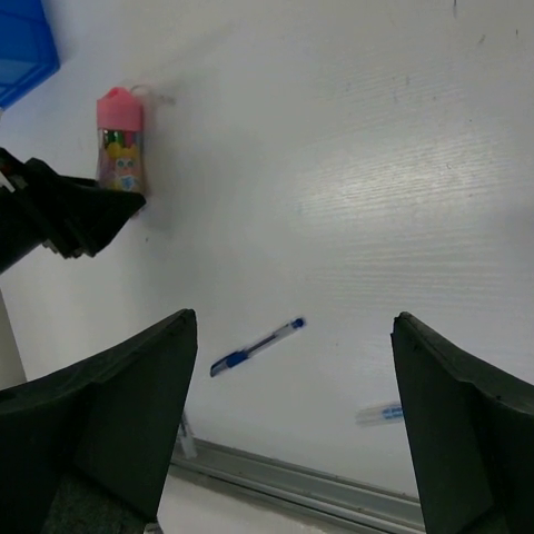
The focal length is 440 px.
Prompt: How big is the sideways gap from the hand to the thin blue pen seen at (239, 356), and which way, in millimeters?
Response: About 68mm to the left.

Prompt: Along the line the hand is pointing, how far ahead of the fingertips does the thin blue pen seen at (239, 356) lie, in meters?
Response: Around 0.135m forward.

